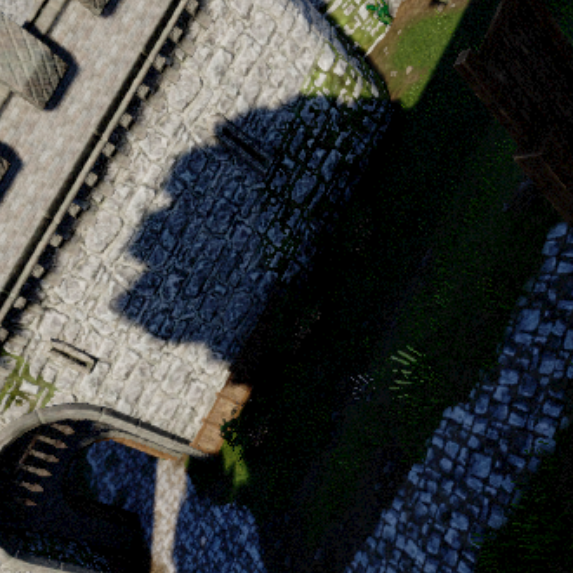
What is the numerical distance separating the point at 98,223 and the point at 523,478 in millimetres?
13457

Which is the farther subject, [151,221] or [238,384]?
[238,384]

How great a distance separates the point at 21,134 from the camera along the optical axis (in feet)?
50.8

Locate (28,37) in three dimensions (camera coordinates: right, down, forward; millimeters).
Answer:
(-6352, -6056, 14976)

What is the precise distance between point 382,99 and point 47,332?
14480mm

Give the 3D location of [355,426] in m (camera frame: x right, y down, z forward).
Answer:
(1.77, 3.60, 13.69)

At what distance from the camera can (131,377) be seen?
696 inches

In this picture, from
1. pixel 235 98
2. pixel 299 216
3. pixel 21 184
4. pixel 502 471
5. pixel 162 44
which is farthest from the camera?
pixel 299 216

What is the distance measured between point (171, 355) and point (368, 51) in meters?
17.2

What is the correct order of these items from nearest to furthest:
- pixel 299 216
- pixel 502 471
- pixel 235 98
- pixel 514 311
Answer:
1. pixel 502 471
2. pixel 514 311
3. pixel 235 98
4. pixel 299 216

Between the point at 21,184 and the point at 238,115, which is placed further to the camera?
the point at 238,115

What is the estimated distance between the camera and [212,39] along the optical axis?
18.3 metres

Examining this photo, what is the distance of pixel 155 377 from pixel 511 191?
472 inches

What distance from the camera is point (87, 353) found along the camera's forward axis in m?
17.0

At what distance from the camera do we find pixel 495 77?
5303 millimetres

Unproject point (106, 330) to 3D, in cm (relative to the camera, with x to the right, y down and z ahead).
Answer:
(-545, 147, 1725)

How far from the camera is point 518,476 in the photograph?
9.03 m

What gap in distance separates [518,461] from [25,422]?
13.5 m

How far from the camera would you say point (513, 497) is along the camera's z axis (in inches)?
353

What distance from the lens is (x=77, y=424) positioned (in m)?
19.4

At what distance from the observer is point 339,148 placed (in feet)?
68.2

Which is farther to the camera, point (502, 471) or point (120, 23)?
point (120, 23)

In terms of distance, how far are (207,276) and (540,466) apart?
12490 millimetres
